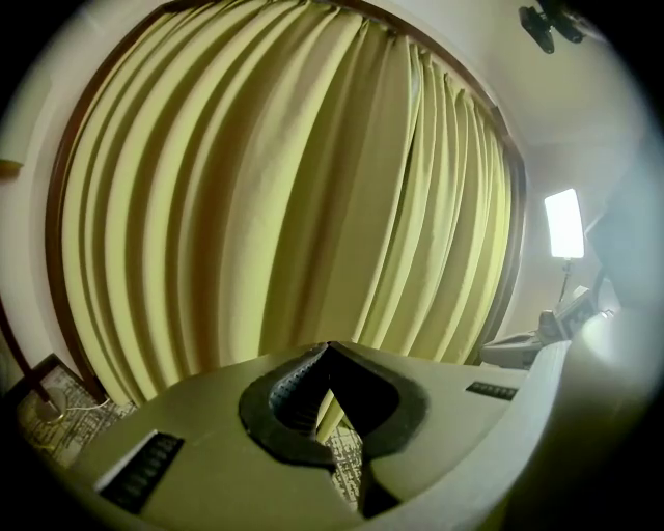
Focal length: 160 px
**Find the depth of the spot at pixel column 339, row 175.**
Around 451 mm

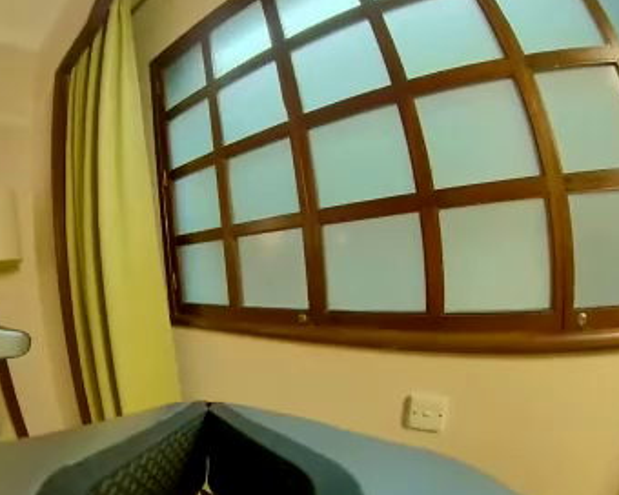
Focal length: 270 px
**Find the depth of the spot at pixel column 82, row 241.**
Around 800 mm

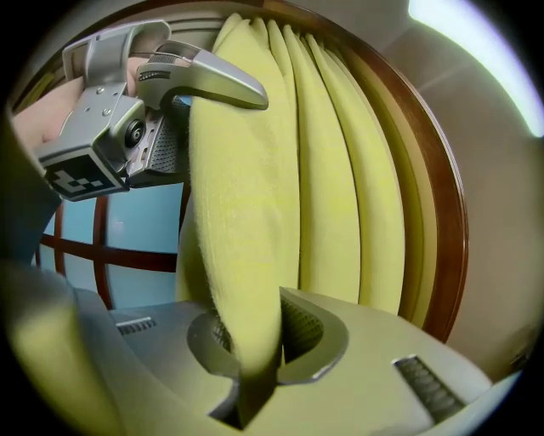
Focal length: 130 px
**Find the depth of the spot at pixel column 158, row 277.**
Around 205 mm

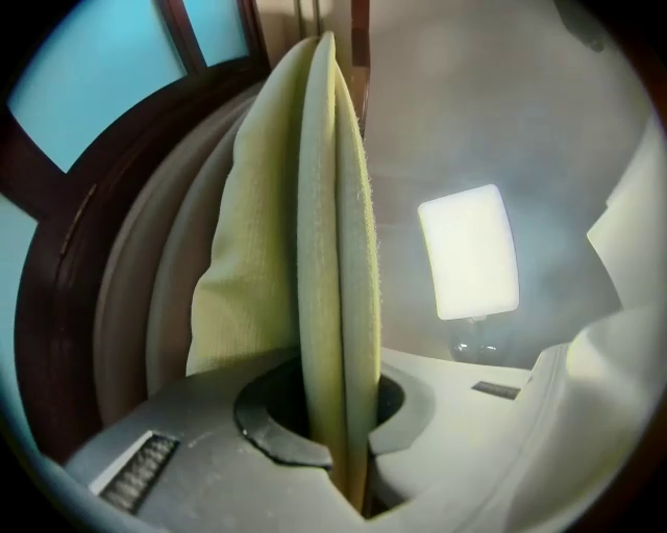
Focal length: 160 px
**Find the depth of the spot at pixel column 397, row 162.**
Around 1302 mm

